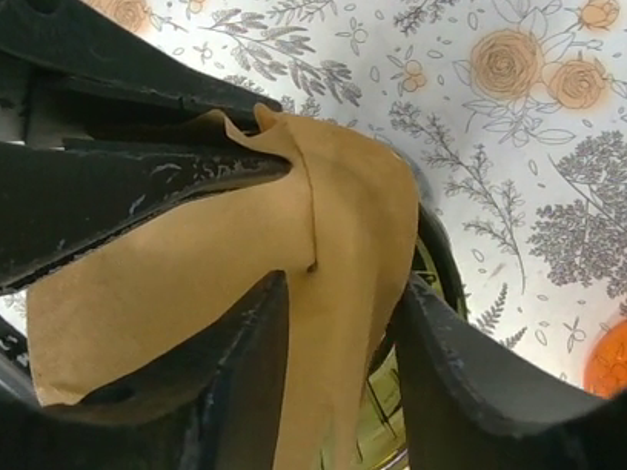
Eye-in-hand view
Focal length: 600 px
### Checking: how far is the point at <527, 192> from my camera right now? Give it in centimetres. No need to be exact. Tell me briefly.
From where the picture was taken, the point at <527, 192> is about 34 centimetres away.

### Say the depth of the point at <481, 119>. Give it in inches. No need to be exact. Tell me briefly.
In camera coordinates, the point at <481, 119> has a depth of 13 inches.

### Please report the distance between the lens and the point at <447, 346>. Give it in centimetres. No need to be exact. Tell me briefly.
Along the camera's viewing axis, the point at <447, 346> is 9 centimetres out.

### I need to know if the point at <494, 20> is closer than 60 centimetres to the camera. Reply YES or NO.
YES

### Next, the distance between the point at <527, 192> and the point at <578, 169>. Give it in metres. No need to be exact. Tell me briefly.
The distance of the point at <527, 192> from the point at <578, 169> is about 0.03 metres.

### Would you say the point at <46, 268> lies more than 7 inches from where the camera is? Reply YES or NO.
NO

